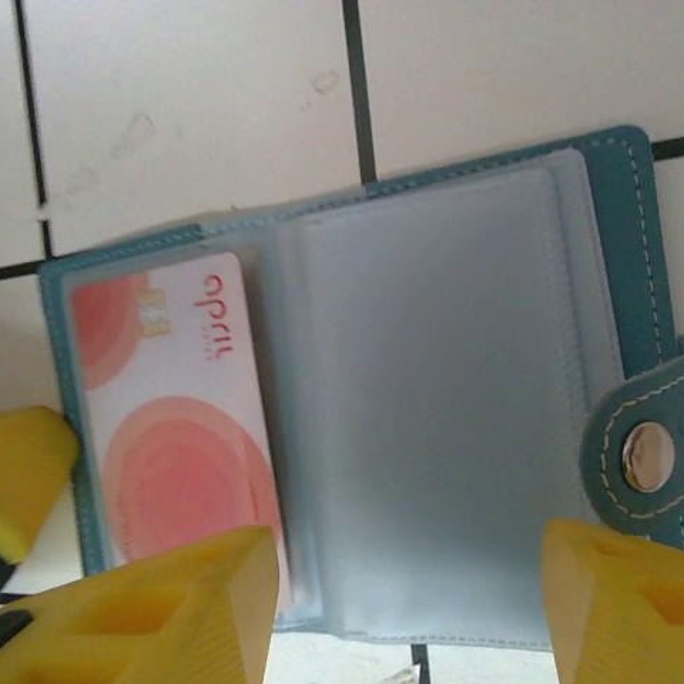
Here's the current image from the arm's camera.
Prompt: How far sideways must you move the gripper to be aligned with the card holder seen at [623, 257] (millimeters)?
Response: 43 millimeters to the right

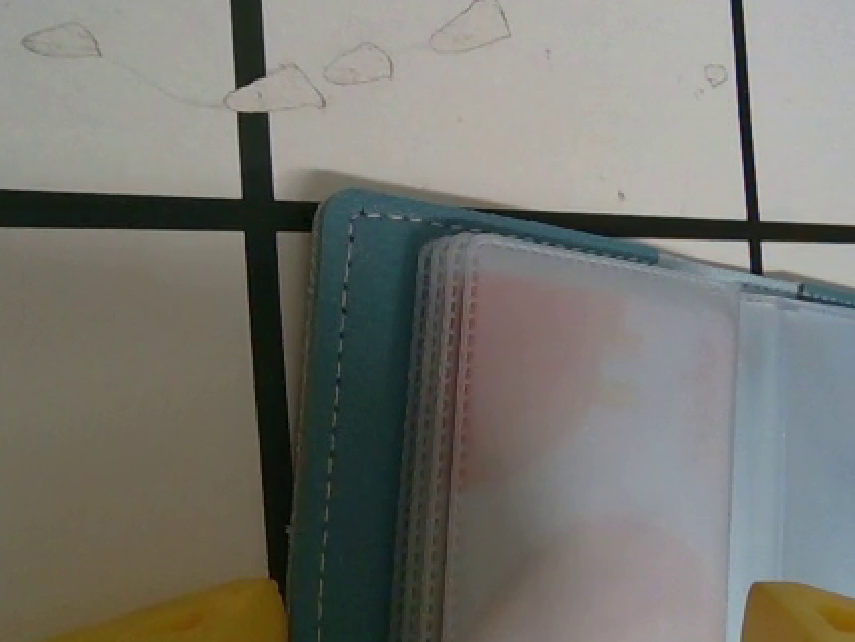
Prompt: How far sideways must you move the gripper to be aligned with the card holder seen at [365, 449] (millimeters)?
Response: 19 millimeters to the left

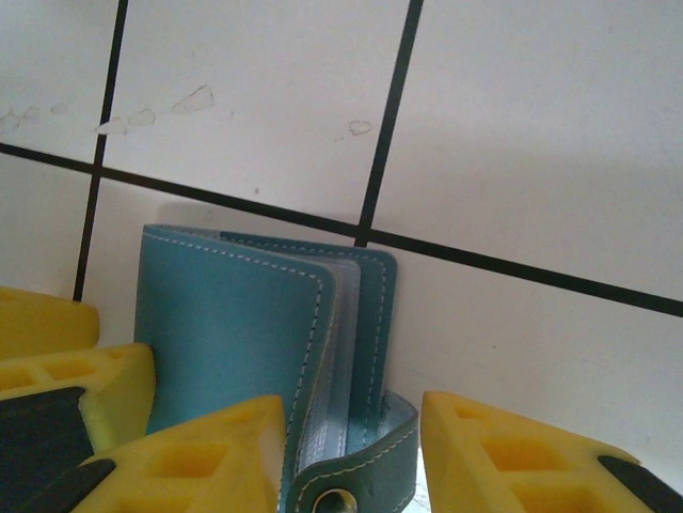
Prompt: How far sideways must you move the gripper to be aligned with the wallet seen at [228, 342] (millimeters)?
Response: 33 millimeters to the left

